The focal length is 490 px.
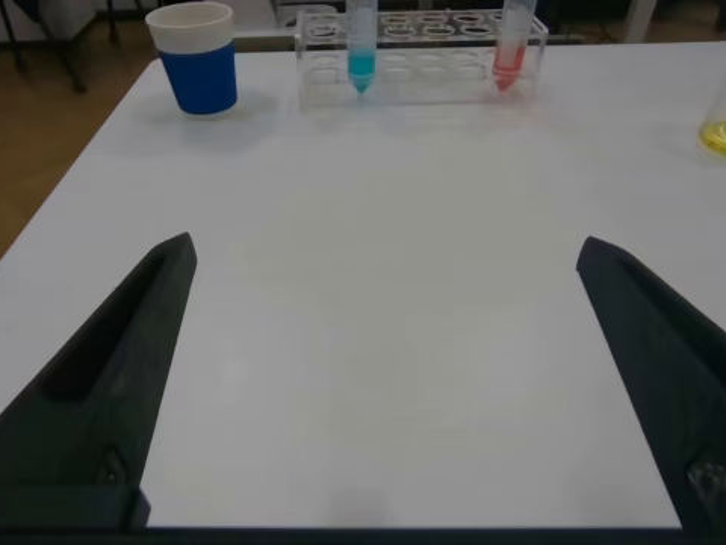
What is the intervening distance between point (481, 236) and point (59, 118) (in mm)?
2287

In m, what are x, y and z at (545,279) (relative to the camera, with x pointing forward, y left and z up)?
(0.322, -0.119, -0.004)

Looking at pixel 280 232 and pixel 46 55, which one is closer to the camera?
pixel 280 232

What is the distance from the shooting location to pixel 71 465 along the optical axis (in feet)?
0.249

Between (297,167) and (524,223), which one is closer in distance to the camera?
(524,223)

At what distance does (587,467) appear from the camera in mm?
232

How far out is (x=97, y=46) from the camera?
269.4 cm

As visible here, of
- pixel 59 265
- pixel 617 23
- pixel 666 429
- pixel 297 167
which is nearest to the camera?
pixel 666 429

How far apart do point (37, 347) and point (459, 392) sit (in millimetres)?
245

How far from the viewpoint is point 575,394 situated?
261 mm

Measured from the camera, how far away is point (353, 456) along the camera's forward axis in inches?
9.28

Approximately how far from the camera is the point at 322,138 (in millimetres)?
453

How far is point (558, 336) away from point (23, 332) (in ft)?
1.051

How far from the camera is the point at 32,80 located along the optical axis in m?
2.354

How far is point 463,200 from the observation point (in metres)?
0.384

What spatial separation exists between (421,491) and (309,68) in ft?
1.495

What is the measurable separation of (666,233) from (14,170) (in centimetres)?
209.2

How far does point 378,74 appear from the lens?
1.710ft

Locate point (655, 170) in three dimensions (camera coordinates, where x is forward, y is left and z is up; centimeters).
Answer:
(41.5, -24.6, 8.6)

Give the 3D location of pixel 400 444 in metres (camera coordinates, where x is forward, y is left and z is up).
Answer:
(0.240, -0.018, -0.084)

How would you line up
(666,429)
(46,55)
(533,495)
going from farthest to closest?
(46,55)
(533,495)
(666,429)

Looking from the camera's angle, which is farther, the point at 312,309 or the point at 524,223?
the point at 524,223

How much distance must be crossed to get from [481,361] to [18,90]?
9.127ft
